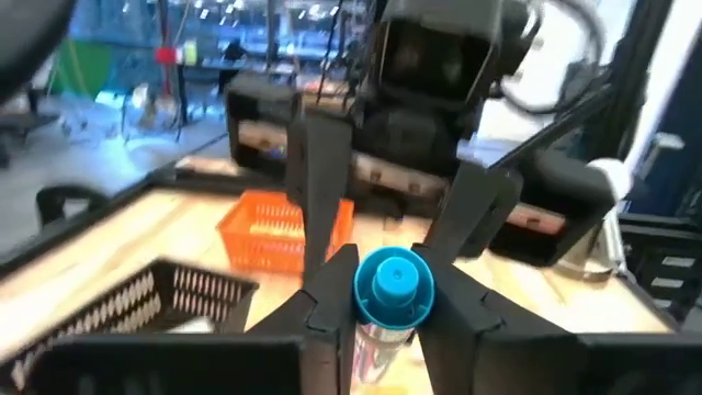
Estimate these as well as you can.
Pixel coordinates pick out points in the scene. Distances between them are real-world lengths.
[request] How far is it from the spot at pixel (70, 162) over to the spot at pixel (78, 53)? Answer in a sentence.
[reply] The vector from the spot at pixel (70, 162) to the spot at pixel (78, 53) has a length of 200.5 cm.
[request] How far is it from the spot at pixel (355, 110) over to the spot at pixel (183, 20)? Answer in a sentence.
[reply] The vector from the spot at pixel (355, 110) to the spot at pixel (183, 20) has a length of 495.9 cm.
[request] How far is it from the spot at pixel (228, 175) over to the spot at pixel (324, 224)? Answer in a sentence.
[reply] The vector from the spot at pixel (228, 175) to the spot at pixel (324, 224) has a length of 58.3 cm.
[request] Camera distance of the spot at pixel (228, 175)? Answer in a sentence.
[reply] From the viewpoint of this photo, the spot at pixel (228, 175) is 67.5 cm away.
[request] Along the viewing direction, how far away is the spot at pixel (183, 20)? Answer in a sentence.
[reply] In camera coordinates, the spot at pixel (183, 20) has a depth of 418.7 cm.
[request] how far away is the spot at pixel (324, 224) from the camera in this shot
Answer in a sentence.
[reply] Measured from the camera, the spot at pixel (324, 224) is 14.0 cm away.
